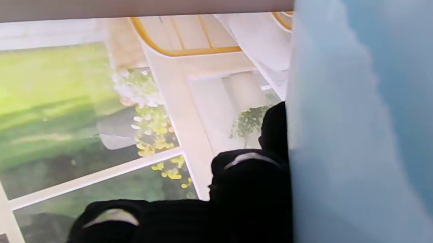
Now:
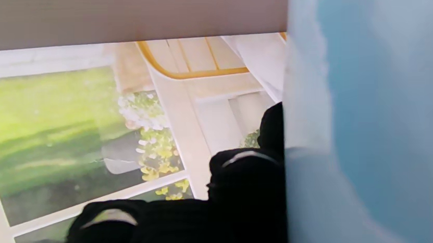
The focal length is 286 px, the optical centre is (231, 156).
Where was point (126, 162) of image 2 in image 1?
[122, 137]
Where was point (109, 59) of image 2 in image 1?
[102, 34]
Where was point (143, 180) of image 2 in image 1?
[139, 155]
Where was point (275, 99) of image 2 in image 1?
[270, 80]
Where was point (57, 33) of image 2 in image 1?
[49, 5]
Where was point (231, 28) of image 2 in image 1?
[224, 6]
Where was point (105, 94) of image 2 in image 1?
[99, 71]
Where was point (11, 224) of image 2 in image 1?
[9, 197]
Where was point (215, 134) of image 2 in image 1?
[209, 112]
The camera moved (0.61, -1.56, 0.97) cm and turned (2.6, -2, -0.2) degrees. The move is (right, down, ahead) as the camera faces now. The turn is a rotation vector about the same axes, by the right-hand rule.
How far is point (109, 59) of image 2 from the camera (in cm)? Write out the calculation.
Match in image 1: (102, 34)
Lens distortion: small
With the camera's turn undone = (102, 34) rotated by (-2.6, 2, 0.2) degrees = (116, 50)
Shift in y = 50 − 59 = -9 px, too small to triangulate
Depth ≈ 40.8 cm
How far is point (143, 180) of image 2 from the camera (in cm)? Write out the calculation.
Match in image 1: (139, 155)
Lens distortion: small
With the camera's turn undone = (139, 155) rotated by (-2.6, 2, 0.2) degrees = (150, 168)
Shift in y = 168 − 180 = -12 px
Pixels from centre = 168 − 156 = 12 px
Depth = (focal length × move down − pixels from centre × move ahead) / shift = (286 × (-1.56) − 12 × 0.97) / (-12) = (-446.16 − 11.64) / (-12) = -457.8 / (-12) = 38.1 cm
